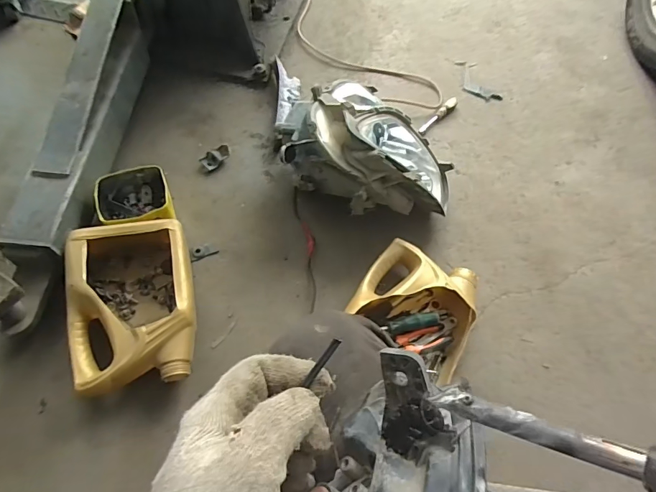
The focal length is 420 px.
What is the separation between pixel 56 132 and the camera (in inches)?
30.51

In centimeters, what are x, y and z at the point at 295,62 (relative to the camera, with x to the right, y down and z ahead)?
(-9.0, -49.5, 113.6)

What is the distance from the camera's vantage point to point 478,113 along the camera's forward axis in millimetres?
1153

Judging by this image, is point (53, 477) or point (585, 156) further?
point (585, 156)

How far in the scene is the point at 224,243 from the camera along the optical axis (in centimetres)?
85.1

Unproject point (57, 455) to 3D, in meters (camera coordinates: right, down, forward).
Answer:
(-0.441, 0.340, 0.643)

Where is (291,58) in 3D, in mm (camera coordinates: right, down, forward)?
(-102, -508, 1142)

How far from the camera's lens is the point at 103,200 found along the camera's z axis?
81.5 cm

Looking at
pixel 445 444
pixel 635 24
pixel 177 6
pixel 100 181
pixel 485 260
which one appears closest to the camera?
pixel 445 444

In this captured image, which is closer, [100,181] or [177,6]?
[100,181]

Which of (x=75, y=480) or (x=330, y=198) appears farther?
(x=330, y=198)

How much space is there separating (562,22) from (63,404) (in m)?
1.741

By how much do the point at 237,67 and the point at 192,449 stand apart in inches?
42.15

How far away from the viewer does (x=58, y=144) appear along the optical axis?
775 millimetres

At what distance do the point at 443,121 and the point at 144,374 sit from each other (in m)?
0.932

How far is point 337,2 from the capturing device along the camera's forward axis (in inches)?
53.33

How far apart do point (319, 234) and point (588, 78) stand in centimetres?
97.6

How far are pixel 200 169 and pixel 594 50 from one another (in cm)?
125.1

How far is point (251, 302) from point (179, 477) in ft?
2.094

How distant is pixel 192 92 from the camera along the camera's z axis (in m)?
1.070

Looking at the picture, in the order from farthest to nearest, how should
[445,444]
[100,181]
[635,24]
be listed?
[635,24] > [100,181] > [445,444]

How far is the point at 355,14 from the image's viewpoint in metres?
1.323

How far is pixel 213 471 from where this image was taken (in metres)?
0.181
